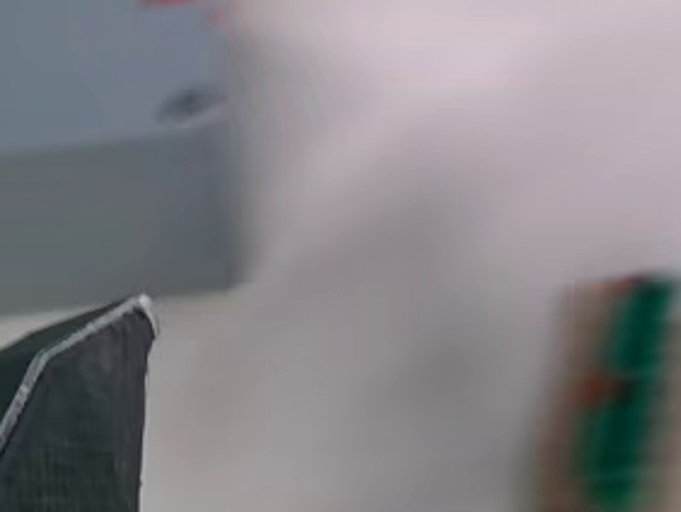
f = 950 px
Q: Which of point 600,448 and point 95,356 is at the front, depth-wise?
A: Of point 600,448 and point 95,356, the shallower in depth is point 95,356.
Q: Check whether the distance from the camera to point 626,406 is below 10 cm. (yes/no)
A: no
Q: What's the 3D distance point 47,117 to point 626,406? Give it in centimetres.
A: In the real scene, point 47,117 and point 626,406 are separated by 12.5 cm, point to point.
Q: I need to know which is nearer the camera, point 119,274 or point 211,119.
A: From the camera's viewpoint, the closer of point 119,274 and point 211,119 is point 211,119.
Q: Work out how far point 47,117 is from the camera's viewpoint. Give it in centimetres.
A: The camera sees point 47,117 at a depth of 15.1 cm.
Q: What's the length of the vector from point 600,448 to point 211,119? Give it in centimetres.
A: Measured in 3D, the distance from point 600,448 to point 211,119 is 10.1 cm.
